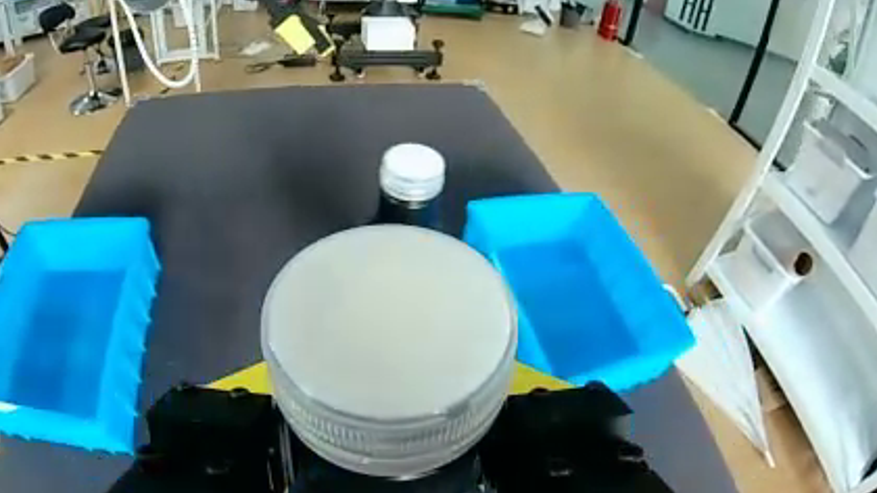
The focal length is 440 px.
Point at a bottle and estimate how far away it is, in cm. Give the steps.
Pixel: (408, 168)
Opposite edges: (380, 182), (442, 188)
Size in the image = √((442 - 380)² + (188 - 182)²) = 62 px
True size ≈ 4.0 cm
Distance from the camera = focal length × true size / size in the image = 440 × 4.0 / 62 = 28.4 cm
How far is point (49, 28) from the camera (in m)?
1.736
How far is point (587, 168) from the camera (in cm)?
211.4
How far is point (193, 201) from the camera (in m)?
0.514
